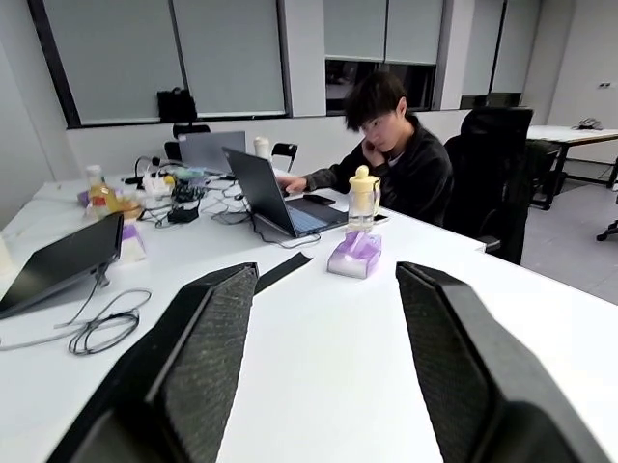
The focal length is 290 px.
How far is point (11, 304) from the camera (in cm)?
54.2
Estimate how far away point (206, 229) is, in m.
0.876
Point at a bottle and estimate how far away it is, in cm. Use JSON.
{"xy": [363, 183], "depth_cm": 76.6}
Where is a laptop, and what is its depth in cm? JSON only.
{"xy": [286, 214], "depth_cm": 77.4}
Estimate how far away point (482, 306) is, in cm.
6.7
